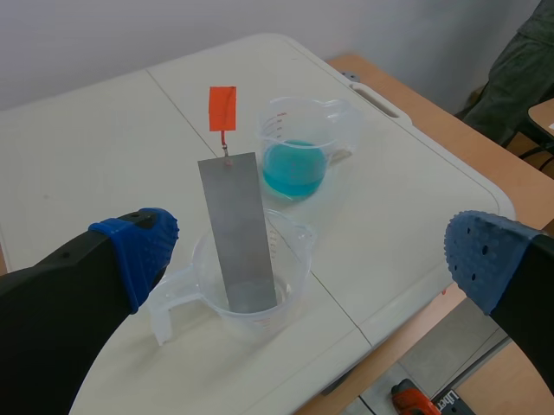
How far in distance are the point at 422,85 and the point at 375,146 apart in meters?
1.10

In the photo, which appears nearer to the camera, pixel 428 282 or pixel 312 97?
pixel 428 282

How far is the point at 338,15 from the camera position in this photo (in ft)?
2.99

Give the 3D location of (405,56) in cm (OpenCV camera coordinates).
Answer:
(44.9, -56.3, 120.7)

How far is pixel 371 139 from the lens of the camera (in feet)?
1.59

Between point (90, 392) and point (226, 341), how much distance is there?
0.12 m

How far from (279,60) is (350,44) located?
1.664ft

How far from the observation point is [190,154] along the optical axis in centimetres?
45.5

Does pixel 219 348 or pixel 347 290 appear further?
pixel 347 290

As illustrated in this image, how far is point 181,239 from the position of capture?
373 millimetres

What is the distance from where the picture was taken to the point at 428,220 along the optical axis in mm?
403

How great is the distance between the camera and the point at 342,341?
0.32 meters

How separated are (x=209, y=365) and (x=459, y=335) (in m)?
0.95

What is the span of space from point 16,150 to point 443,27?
4.394 ft

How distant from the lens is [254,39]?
2.120 ft

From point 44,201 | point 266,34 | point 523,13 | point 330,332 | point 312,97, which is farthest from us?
point 523,13

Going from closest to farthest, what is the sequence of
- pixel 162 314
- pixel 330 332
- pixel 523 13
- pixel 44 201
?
pixel 162 314 → pixel 330 332 → pixel 44 201 → pixel 523 13

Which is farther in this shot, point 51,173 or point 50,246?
point 51,173

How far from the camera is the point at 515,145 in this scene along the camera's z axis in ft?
3.58

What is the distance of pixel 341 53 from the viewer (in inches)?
39.96

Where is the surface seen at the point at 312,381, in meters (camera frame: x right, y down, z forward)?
(0.029, 0.146, 0.294)

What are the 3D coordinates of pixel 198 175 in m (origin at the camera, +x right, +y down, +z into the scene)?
(-0.103, -0.048, 0.431)

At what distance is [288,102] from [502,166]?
0.66 meters
